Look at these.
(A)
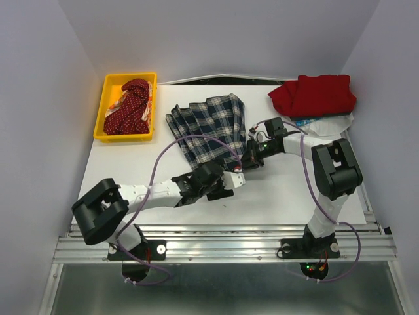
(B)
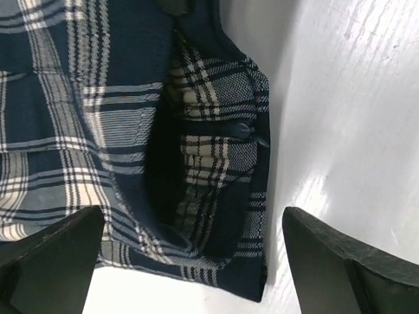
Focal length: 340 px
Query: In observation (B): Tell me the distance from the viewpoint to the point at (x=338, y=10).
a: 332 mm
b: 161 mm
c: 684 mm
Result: b
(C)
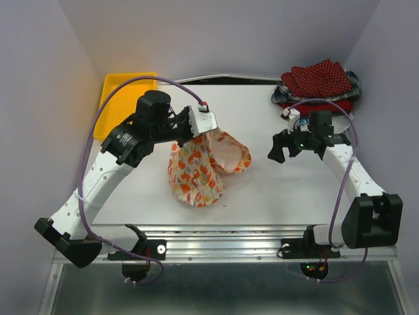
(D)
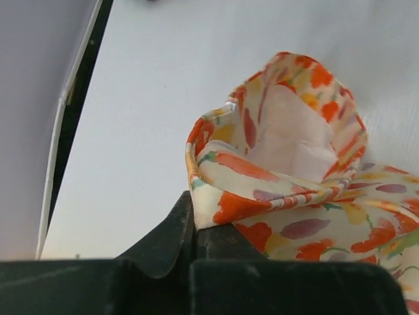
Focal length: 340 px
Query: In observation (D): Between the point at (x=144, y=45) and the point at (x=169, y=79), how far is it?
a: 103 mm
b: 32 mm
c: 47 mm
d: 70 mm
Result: a
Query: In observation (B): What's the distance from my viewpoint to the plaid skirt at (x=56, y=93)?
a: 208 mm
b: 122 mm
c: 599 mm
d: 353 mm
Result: a
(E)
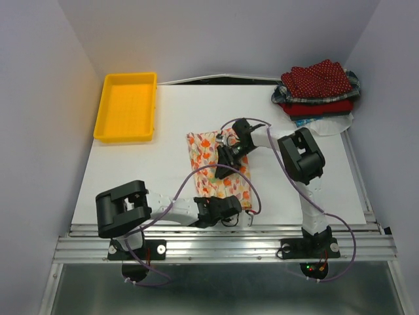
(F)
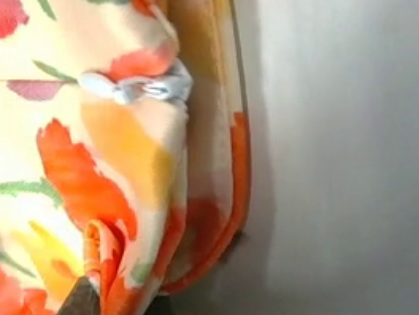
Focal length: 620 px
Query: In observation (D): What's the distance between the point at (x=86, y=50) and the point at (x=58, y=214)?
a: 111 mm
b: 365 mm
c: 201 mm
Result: b
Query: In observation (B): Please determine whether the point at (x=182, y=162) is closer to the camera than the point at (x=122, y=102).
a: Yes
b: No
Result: b
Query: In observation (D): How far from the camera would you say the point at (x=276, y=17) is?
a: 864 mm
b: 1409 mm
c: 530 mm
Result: c
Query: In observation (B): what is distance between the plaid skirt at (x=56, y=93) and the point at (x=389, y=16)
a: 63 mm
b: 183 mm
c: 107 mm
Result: b
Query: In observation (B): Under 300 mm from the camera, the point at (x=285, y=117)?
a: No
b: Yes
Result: b
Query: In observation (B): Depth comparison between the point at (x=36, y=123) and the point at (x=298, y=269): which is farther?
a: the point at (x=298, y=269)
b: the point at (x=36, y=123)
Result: b
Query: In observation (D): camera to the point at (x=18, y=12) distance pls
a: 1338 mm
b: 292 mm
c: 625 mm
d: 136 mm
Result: c
